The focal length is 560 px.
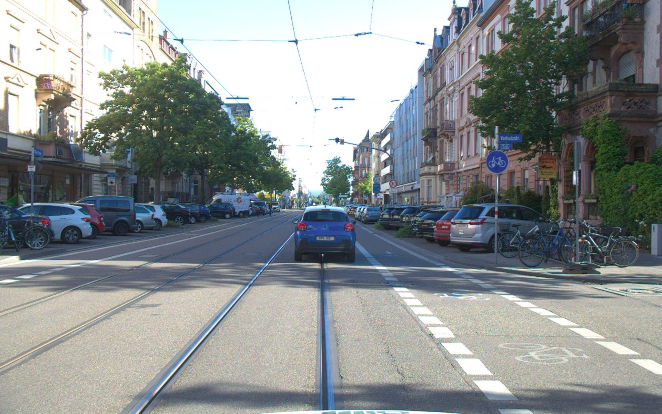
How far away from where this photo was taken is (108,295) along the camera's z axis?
9449 mm

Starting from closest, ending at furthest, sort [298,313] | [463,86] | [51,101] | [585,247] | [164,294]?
1. [298,313]
2. [164,294]
3. [585,247]
4. [51,101]
5. [463,86]

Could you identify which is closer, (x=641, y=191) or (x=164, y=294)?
(x=164, y=294)

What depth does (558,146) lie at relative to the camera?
25.2 metres

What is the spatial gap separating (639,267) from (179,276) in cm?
1116

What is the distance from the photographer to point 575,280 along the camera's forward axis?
12.4 meters

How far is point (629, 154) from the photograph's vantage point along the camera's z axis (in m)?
22.8

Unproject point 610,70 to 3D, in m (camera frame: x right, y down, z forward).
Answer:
(11.90, -5.50, 24.23)

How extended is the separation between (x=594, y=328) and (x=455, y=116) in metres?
47.2

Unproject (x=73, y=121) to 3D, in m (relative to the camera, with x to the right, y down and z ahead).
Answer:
(-18.44, -5.46, 39.02)

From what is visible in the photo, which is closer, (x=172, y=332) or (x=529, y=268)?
(x=172, y=332)

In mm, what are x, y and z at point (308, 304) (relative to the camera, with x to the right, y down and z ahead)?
(-445, 1507, 8737)

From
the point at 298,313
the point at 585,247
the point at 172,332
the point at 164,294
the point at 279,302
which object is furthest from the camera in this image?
the point at 585,247

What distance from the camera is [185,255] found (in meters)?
16.8

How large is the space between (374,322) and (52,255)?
43.8ft

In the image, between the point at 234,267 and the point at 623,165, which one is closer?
the point at 234,267

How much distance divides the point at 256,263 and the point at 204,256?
258cm

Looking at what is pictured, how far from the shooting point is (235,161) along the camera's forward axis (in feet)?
171

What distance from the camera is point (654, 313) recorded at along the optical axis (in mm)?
8293

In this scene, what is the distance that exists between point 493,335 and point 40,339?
5305mm

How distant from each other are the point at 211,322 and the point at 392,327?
92.5 inches

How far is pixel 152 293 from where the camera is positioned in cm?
965

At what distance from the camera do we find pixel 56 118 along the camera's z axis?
36.0 metres
